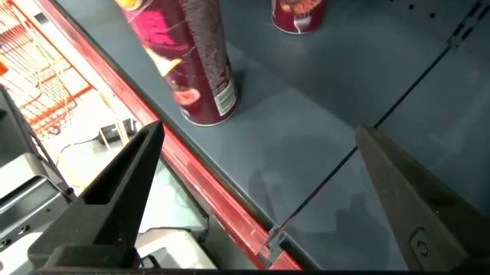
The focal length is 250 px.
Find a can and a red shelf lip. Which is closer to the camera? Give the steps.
Can: at (194, 62), depth ~ 19.1 cm
Red shelf lip: at (203, 186), depth ~ 27.5 cm
Depths: 19.1 < 27.5
Closer: can
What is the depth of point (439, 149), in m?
0.238
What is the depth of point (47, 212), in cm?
35.1
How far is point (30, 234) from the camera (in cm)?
33.1
